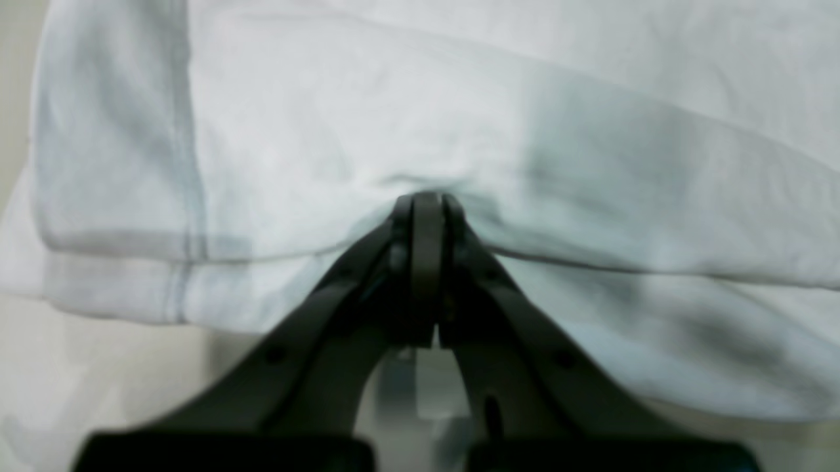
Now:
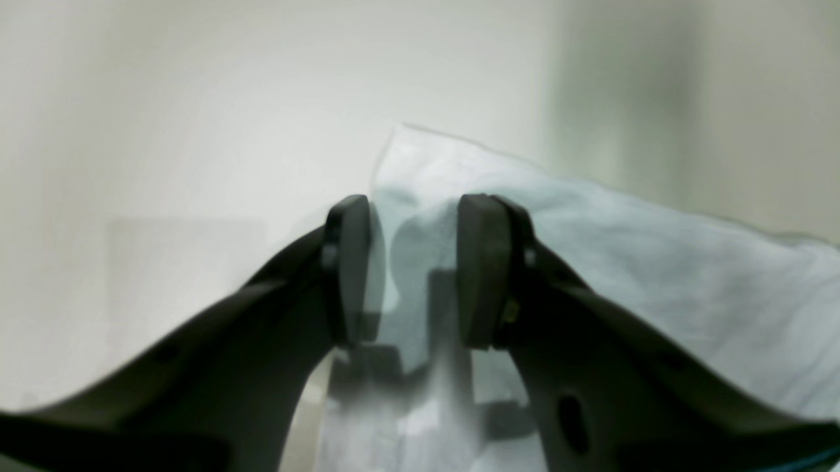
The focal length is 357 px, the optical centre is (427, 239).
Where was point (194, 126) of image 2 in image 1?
out of view
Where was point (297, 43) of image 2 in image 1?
out of view
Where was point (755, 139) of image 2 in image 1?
out of view
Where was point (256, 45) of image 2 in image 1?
out of view
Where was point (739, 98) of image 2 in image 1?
out of view
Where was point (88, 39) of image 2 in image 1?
out of view
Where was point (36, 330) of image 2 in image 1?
out of view
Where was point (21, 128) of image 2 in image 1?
out of view
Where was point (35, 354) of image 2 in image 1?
out of view
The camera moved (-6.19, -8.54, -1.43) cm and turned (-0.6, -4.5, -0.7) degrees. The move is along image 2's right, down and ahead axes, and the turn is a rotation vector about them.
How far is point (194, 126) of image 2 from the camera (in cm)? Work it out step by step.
Match in image 1: out of view, so can't triangulate
Estimated depth ≈ 12.4 cm
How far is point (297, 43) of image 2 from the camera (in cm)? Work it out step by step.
Match in image 1: out of view, so can't triangulate
Estimated depth ≈ 12.7 cm
